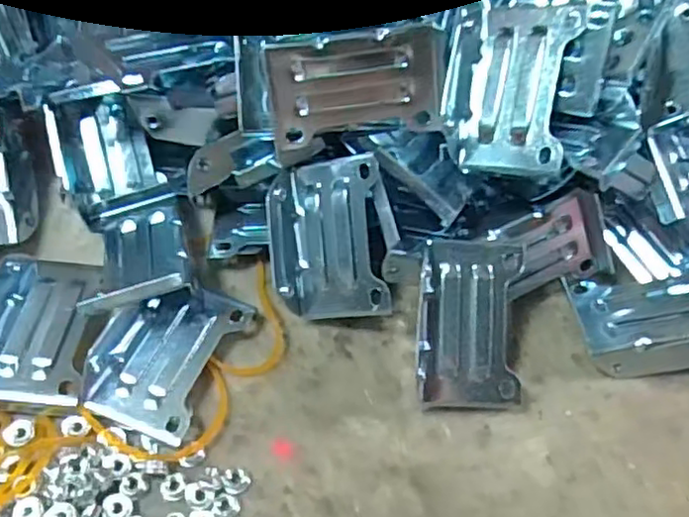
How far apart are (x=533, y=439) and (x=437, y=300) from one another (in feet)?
0.194

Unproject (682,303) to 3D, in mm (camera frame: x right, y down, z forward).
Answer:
(127, 17, 243)

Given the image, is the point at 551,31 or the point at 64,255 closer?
the point at 551,31

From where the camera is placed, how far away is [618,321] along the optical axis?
0.241m

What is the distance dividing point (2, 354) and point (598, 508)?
20.8 cm

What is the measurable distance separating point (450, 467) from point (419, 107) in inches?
4.90

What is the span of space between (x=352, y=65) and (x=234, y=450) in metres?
0.136

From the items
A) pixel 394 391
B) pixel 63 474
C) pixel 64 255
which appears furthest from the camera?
pixel 64 255

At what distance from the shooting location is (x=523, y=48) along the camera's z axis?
22.1cm

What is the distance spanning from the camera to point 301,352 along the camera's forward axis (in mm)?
241

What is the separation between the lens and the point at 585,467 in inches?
8.76

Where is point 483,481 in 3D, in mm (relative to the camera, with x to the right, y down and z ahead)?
(47, 76, 219)

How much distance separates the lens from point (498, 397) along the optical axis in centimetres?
22.6

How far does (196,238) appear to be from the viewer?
26.7 centimetres

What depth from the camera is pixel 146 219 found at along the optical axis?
0.251 metres

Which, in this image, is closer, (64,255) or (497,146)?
(497,146)

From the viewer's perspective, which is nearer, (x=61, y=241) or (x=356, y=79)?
(x=356, y=79)

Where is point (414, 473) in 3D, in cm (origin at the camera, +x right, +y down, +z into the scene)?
(2.4, 7.3, 21.9)

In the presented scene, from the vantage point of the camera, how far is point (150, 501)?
8.16 inches

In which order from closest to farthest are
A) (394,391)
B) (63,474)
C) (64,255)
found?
1. (63,474)
2. (394,391)
3. (64,255)

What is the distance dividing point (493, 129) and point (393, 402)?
0.336 ft

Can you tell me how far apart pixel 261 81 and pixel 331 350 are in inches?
3.93

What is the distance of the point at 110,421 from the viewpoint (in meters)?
0.217
